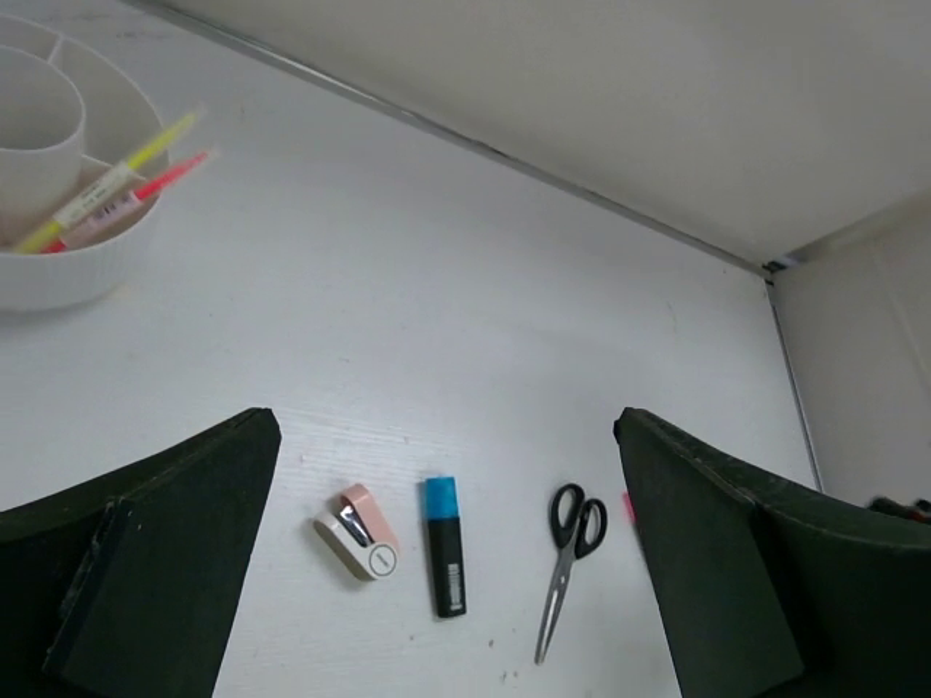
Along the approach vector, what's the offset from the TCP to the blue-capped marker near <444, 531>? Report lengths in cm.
~9.1 cm
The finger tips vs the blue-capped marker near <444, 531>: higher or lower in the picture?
higher
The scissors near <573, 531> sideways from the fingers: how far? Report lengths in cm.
right: 10.2 cm
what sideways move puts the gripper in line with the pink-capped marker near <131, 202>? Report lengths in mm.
left: 182 mm
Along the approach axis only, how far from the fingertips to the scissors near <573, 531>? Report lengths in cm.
~12.2 cm
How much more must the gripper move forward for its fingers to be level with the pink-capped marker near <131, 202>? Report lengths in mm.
~183 mm
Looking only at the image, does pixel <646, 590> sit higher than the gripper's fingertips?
no
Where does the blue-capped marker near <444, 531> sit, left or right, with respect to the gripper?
left
